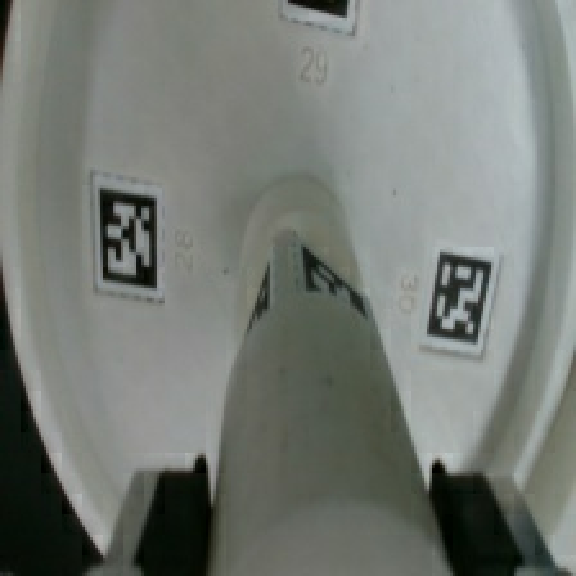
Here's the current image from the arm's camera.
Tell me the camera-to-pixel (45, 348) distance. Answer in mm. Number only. 152
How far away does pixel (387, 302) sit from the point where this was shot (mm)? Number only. 159
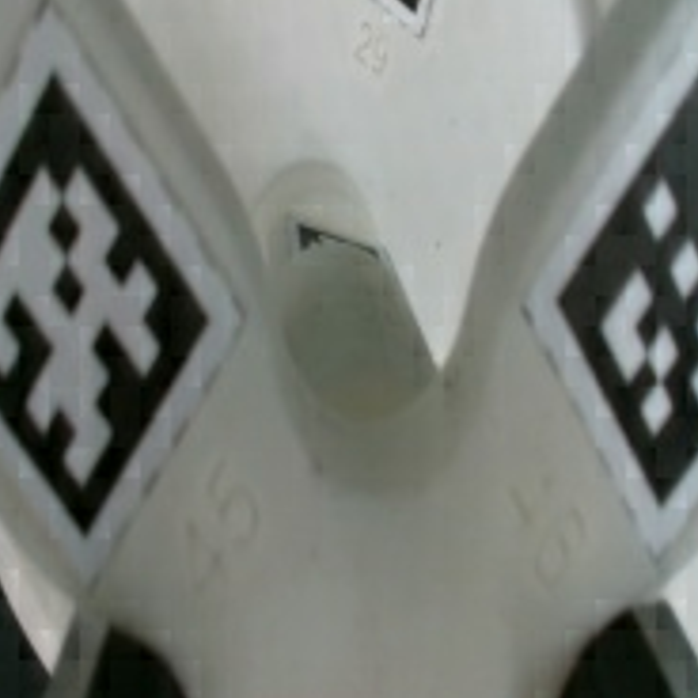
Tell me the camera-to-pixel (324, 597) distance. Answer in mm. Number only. 70
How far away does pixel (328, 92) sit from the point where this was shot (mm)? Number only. 170
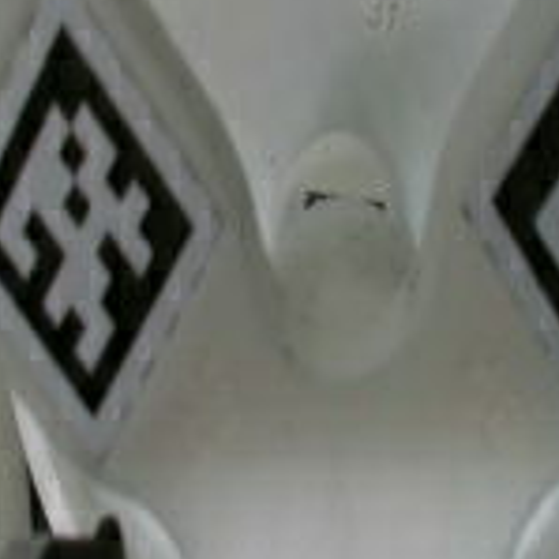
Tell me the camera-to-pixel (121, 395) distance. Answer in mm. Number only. 77
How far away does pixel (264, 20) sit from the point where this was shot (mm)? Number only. 178
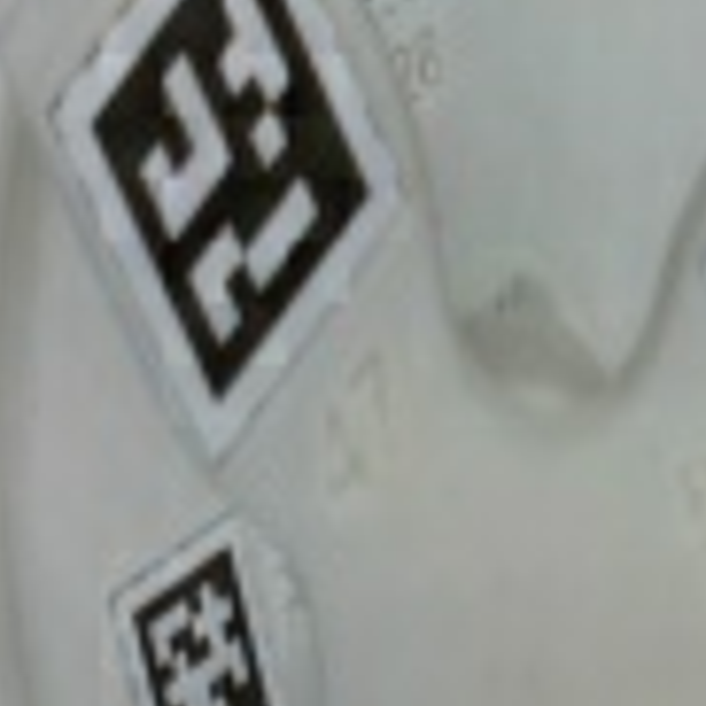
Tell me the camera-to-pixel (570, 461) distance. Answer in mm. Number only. 121
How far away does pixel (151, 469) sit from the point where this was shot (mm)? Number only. 236
